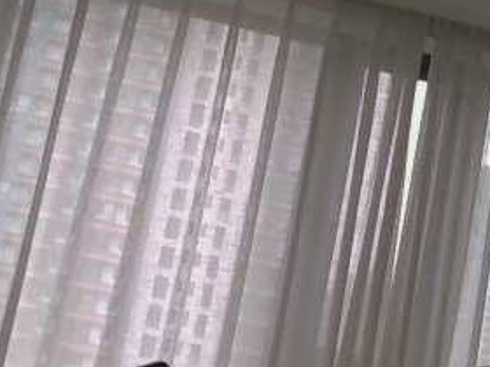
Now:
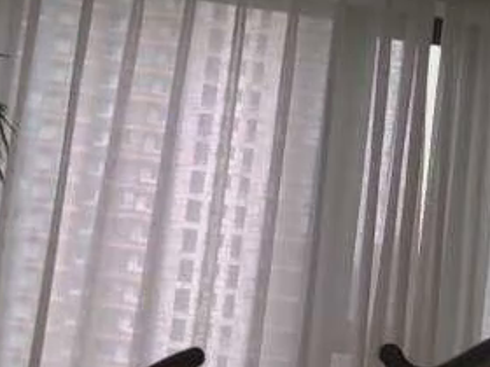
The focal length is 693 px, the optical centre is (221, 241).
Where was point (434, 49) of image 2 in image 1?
[421, 85]
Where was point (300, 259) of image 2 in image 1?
[273, 282]
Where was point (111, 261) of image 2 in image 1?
[84, 271]
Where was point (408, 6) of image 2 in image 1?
[398, 39]
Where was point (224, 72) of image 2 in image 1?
[213, 91]
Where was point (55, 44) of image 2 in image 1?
[45, 49]
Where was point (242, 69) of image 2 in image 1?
[230, 89]
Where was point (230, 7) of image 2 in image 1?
[223, 27]
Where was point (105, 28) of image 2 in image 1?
[97, 38]
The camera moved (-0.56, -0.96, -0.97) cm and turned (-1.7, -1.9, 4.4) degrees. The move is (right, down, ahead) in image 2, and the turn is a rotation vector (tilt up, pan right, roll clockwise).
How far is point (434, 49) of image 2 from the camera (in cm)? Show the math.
In image 1: (421, 85)
Lens distortion: small
Corrected for the turn = (421, 85) rotated by (1.7, 1.9, -4.4) degrees = (434, 45)
Disparity in y = 45 - 49 = -4 px, too small to triangulate
Estimated depth: about 263.1 cm
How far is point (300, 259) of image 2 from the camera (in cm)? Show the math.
In image 1: (273, 282)
Lens distortion: small
Corrected for the turn = (273, 282) rotated by (1.7, 1.9, -4.4) degrees = (298, 257)
Disparity in x = 298 - 300 = -2 px, too small to triangulate
Estimated depth: about 250.5 cm
